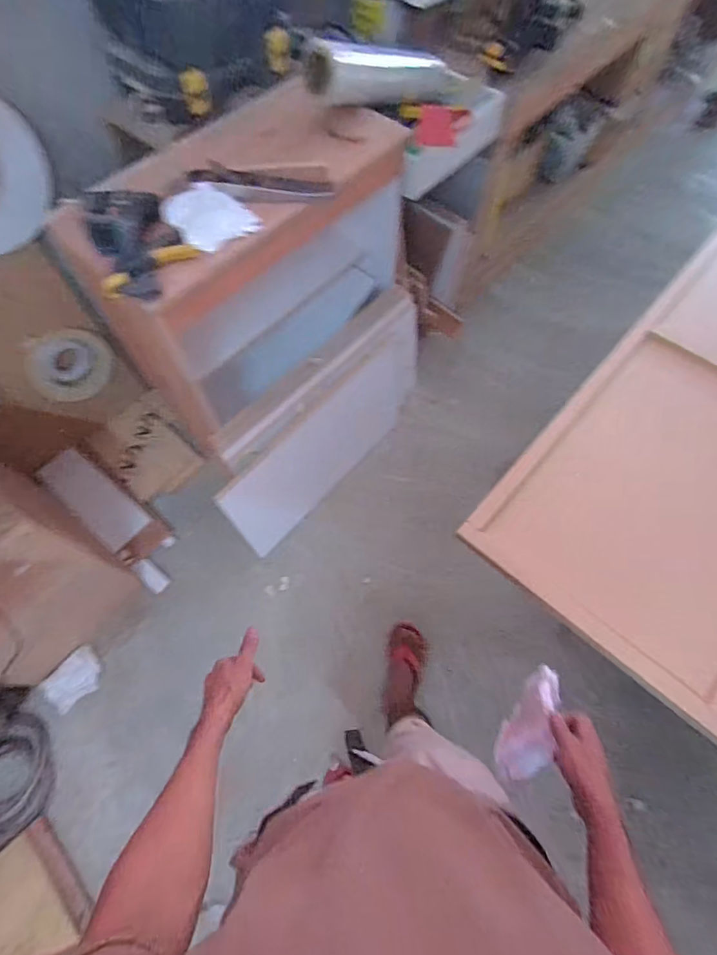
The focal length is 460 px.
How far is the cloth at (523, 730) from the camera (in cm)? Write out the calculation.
Opposite edges: (539, 665), (526, 781)
True size: about 18.8 cm
Size in the image = sqrt((539 - 526)^2 + (781 - 665)^2) = 117 px
Depth = focal length * true size / size in the image = 460 * 18.8 / 117 = 73.9 cm
